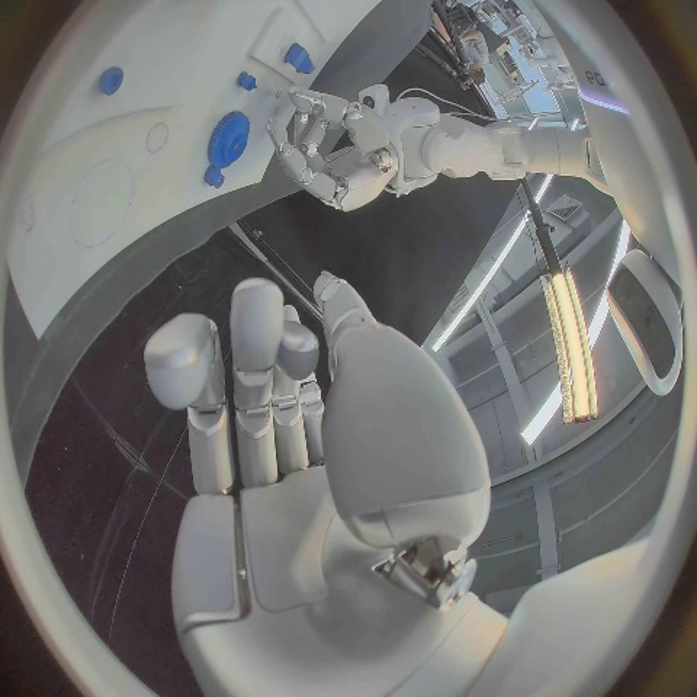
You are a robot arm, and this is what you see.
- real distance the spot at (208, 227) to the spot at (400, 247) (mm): 969
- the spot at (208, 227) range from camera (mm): 257
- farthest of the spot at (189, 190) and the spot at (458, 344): spot at (458, 344)
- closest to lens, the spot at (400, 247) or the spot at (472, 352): spot at (400, 247)
